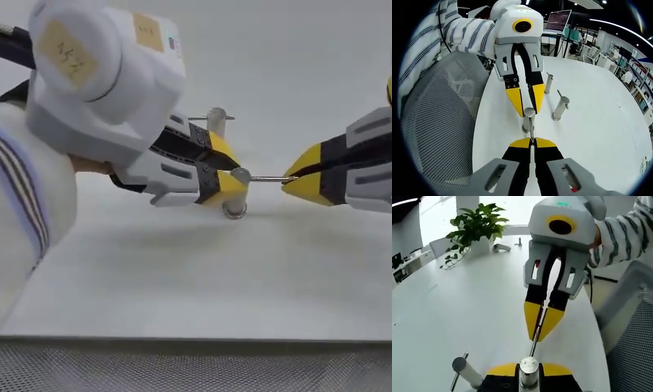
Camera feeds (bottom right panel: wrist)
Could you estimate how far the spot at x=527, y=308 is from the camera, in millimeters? 149 millimeters
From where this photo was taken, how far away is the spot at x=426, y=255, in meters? 2.303 meters
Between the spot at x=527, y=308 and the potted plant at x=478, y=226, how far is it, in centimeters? 74.0 centimeters
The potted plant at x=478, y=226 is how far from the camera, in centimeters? 66.6 centimeters
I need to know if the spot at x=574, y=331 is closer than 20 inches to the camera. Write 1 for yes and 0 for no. 1
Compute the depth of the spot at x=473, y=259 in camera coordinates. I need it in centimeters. 70.0 centimeters
